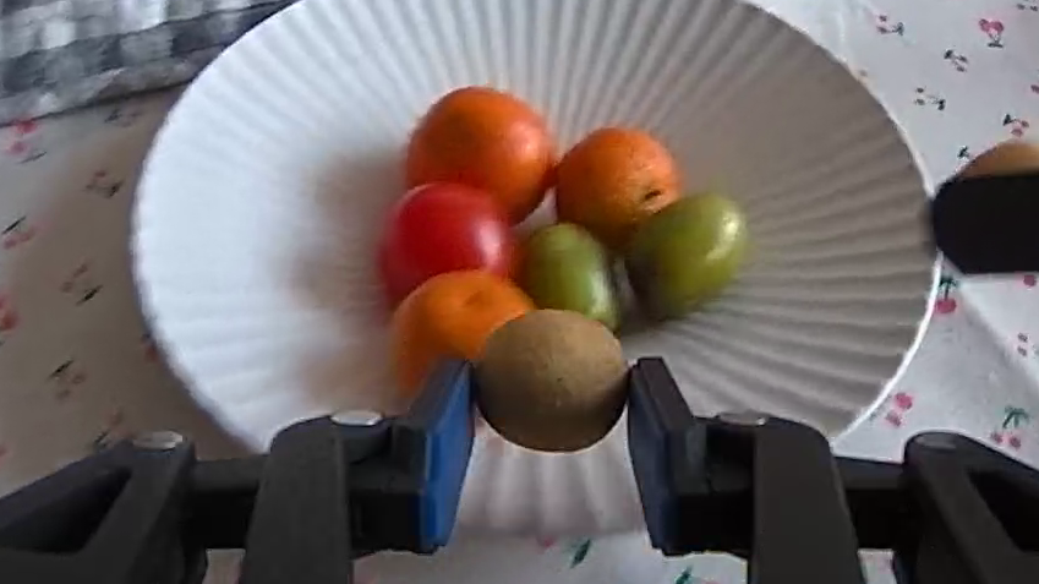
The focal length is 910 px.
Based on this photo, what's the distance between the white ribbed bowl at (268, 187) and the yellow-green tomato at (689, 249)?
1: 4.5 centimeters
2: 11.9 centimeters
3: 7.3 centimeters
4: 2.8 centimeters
2
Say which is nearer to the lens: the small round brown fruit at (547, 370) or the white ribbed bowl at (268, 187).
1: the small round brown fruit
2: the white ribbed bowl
1
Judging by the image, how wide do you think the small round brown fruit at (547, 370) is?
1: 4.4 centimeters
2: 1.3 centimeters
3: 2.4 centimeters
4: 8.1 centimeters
3
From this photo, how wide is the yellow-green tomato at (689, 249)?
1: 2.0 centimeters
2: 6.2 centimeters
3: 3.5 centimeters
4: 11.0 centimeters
3
